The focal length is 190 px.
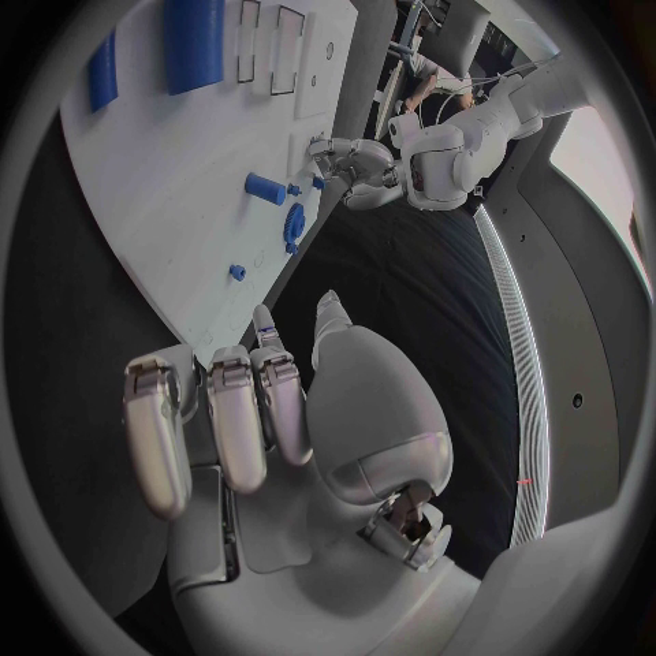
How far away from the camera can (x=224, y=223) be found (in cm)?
13.9

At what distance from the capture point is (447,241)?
137.6 centimetres

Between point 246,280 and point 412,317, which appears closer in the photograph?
point 246,280

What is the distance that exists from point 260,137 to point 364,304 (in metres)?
0.76

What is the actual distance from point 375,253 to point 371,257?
0.05m

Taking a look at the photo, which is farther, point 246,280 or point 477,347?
point 477,347

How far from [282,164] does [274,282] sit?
0.611 feet

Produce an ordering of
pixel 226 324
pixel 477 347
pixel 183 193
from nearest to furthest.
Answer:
pixel 183 193
pixel 226 324
pixel 477 347

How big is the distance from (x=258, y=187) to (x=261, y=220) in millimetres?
63

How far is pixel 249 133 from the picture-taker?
0.12 meters

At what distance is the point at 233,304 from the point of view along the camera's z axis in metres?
0.23

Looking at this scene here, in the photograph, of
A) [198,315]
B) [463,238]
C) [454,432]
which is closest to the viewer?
[198,315]

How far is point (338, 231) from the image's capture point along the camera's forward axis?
102.3cm

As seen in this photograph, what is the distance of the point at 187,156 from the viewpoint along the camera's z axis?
77 millimetres

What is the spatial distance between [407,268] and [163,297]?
116.3cm

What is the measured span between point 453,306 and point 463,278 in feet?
1.35

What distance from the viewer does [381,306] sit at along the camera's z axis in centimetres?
86.7

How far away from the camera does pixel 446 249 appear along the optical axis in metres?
1.30

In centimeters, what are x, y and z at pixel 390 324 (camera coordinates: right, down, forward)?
(31.7, -1.8, 83.7)

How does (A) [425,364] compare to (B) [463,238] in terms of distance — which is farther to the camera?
(B) [463,238]

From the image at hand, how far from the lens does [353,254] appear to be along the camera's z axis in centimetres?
96.6

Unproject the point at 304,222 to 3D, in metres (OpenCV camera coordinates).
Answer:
(-0.036, -0.161, 0.320)

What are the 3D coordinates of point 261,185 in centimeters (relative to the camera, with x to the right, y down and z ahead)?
(-5.5, -10.3, 13.9)
